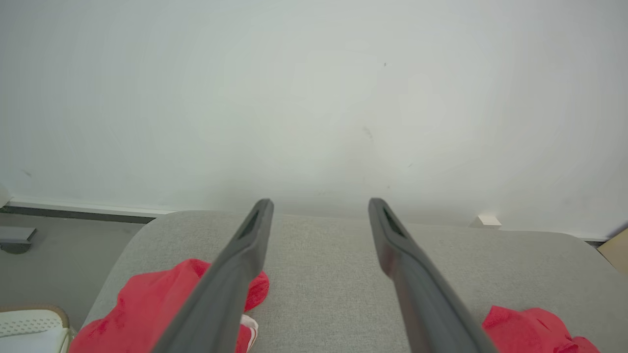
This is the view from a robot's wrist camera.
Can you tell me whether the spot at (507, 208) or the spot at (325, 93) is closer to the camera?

The spot at (325, 93)

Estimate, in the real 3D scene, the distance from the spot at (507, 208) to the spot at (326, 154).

724 mm

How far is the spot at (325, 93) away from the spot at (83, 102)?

525 mm

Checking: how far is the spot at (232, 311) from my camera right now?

67 mm

